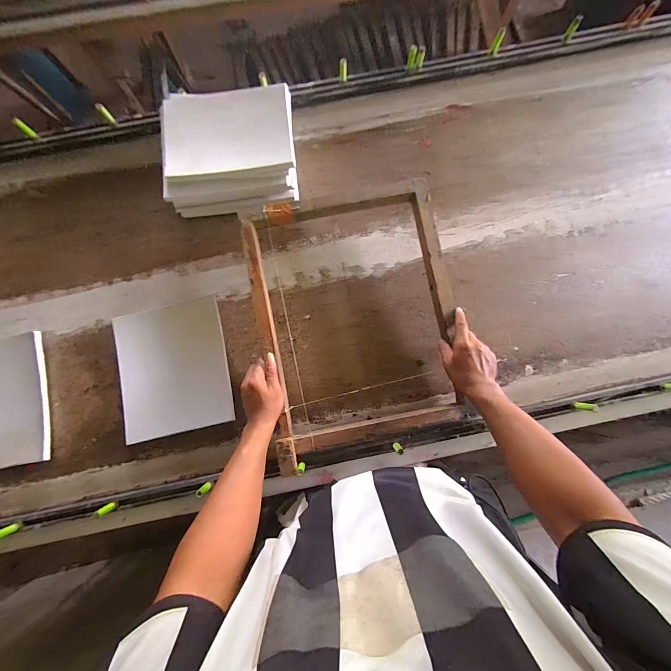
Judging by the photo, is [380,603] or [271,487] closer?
[380,603]

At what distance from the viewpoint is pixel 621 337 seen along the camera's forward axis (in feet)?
2.03

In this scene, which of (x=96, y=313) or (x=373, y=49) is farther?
(x=373, y=49)

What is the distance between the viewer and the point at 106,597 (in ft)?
4.03

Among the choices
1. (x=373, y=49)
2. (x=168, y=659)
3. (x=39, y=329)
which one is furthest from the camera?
(x=373, y=49)

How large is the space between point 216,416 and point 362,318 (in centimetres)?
37.3

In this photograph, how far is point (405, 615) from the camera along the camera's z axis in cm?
24.8

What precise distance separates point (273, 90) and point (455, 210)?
0.47 meters

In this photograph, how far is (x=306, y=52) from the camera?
1.18m

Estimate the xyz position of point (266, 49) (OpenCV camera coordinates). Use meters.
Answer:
(-0.268, -1.108, 1.147)

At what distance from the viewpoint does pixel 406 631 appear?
234 millimetres

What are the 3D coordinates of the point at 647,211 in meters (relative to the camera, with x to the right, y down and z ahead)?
(0.690, -0.275, 0.656)

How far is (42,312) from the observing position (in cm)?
64.5

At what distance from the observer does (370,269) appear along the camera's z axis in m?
0.67

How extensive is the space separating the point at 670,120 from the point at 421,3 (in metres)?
0.90

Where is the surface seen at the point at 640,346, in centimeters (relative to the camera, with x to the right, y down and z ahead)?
(64.0, 2.2, 62.1)

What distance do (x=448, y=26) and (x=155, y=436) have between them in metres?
1.61

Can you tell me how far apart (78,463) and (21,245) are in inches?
19.50

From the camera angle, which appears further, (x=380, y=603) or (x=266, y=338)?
(x=266, y=338)

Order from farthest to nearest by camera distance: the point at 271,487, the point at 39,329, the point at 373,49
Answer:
the point at 373,49, the point at 39,329, the point at 271,487

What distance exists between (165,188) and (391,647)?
785 millimetres

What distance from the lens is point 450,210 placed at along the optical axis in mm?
675

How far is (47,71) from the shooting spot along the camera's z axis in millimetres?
1327
